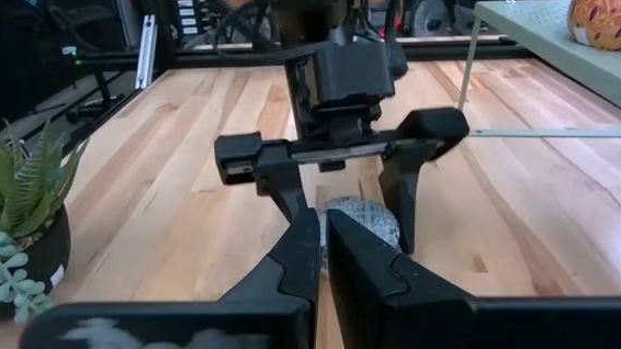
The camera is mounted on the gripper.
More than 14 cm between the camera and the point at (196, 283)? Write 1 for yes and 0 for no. 1
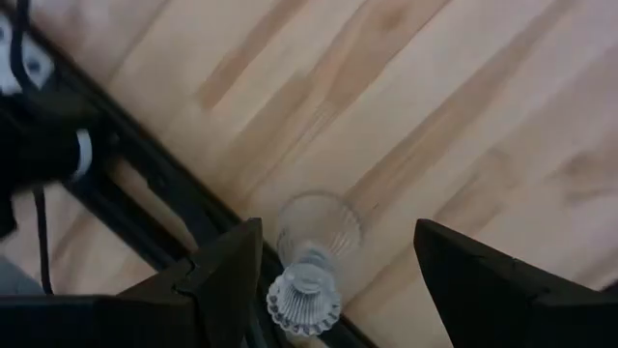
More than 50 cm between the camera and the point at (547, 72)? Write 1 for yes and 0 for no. 0
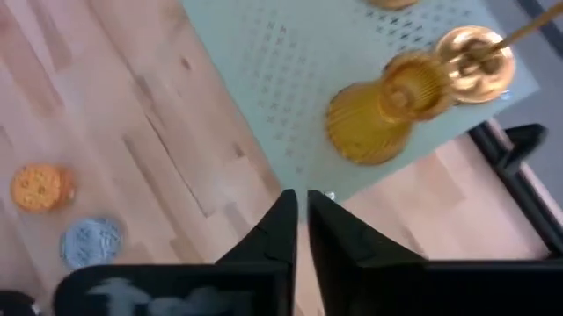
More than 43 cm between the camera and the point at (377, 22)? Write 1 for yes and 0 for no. 0
